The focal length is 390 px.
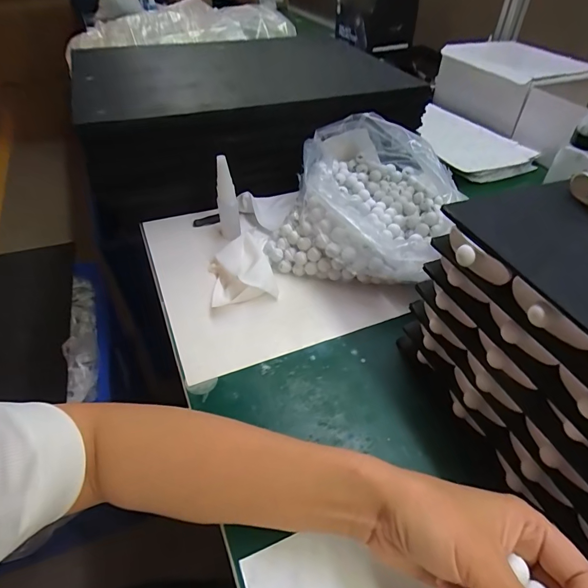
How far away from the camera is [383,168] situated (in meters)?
0.565

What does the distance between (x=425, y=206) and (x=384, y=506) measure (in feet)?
1.277

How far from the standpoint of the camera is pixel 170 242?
50.9 cm

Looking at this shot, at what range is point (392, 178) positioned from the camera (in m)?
0.564

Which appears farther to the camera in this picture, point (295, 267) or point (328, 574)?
point (295, 267)

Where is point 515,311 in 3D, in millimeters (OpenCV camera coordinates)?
(146, 12, 259)

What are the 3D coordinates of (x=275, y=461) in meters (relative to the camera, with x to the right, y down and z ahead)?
(-0.012, 0.107, 0.252)

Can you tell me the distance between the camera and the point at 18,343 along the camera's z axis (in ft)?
3.083

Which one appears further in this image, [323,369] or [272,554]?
[323,369]

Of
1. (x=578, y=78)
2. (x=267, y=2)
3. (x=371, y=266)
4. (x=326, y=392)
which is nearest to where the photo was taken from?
(x=326, y=392)

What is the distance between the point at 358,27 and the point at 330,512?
128.2cm

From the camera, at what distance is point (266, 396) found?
0.357 m

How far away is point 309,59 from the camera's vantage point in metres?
0.887

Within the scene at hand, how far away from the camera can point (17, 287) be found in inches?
35.39

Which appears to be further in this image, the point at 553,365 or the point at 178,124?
the point at 178,124

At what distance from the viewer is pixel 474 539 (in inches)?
7.71

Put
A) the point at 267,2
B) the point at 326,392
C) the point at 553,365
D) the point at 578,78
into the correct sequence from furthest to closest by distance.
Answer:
1. the point at 267,2
2. the point at 578,78
3. the point at 326,392
4. the point at 553,365

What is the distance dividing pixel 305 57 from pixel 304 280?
649mm

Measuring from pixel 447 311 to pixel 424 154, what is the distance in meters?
0.215

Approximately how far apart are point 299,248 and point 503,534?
0.330 metres

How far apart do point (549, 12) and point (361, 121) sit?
1.215m

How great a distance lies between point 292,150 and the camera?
21.52 inches

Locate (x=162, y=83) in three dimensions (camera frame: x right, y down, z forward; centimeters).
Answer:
(-18.2, -29.1, 54.6)
